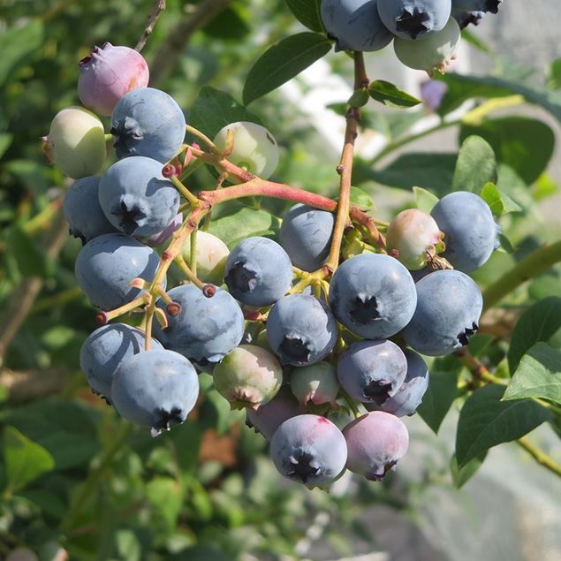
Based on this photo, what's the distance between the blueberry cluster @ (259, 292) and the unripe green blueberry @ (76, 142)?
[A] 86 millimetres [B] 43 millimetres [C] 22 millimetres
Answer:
B
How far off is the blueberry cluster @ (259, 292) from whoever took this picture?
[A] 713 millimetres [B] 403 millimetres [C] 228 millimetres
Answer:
C
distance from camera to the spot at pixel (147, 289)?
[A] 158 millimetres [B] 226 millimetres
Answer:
B
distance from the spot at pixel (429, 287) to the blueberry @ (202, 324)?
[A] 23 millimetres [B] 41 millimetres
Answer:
B
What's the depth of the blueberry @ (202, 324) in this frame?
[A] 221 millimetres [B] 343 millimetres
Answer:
A
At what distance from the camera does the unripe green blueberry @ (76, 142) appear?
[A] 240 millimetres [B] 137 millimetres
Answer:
A
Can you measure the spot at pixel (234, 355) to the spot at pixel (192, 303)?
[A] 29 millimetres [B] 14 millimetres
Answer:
B
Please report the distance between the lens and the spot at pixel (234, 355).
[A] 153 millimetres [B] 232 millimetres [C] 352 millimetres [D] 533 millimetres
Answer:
B
